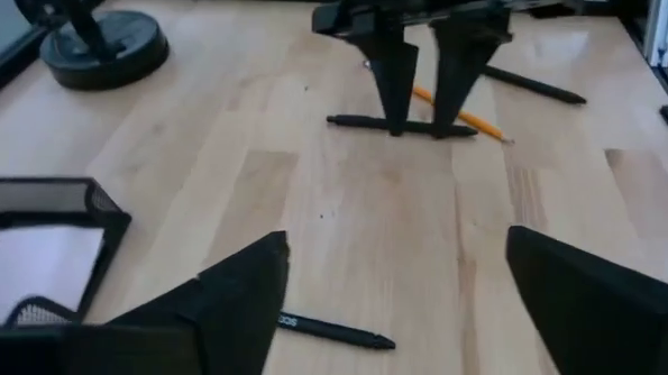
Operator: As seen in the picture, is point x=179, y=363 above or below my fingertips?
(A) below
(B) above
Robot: A
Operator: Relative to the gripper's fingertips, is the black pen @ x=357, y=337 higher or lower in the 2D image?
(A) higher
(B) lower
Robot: B
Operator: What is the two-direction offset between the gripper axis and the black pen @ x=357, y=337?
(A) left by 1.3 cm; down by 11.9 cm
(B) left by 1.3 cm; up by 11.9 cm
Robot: A
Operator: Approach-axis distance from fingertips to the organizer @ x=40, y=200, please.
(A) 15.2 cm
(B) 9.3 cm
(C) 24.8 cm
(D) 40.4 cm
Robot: A
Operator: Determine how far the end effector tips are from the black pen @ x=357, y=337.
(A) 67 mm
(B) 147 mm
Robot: B
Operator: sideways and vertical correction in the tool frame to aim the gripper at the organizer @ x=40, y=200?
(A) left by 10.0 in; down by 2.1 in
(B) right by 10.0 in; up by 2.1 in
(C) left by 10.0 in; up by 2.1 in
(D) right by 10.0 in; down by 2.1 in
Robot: A
